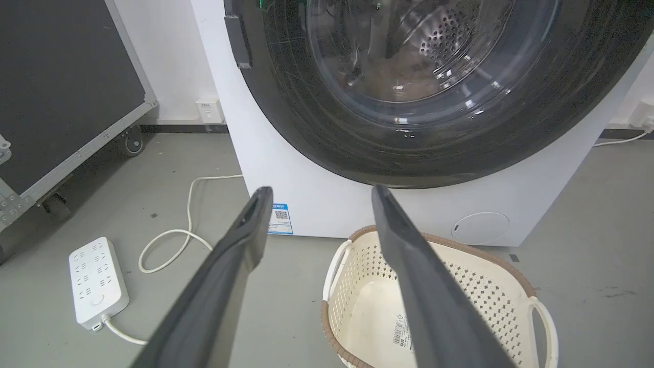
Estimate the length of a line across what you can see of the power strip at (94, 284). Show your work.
Physical size: about 11.6 cm
Endpoints: (72, 291), (122, 277)
Size in the image = sqrt((122 - 72)^2 + (291 - 277)^2) = 52 px
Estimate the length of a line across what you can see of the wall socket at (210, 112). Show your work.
Physical size: about 11.2 cm
Endpoints: (206, 97), (214, 123)
Size in the image = sqrt((214 - 206)^2 + (123 - 97)^2) = 27 px
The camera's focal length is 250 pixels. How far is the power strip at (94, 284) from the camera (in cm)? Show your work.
Distance = focal length * physical size / size in the image = 250 * 11.6 / 52 = 55.8 cm
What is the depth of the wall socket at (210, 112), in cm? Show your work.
Distance = focal length * physical size / size in the image = 250 * 11.2 / 27 = 103.7 cm
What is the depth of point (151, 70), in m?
0.986
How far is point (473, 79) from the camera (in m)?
0.375
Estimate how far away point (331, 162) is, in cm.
42.1
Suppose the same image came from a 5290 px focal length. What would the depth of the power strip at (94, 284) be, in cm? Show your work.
Distance = focal length * physical size / size in the image = 5290 * 11.6 / 52 = 1180.1 cm
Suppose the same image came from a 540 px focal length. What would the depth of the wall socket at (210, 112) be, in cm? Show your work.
Distance = focal length * physical size / size in the image = 540 * 11.2 / 27 = 224.0 cm
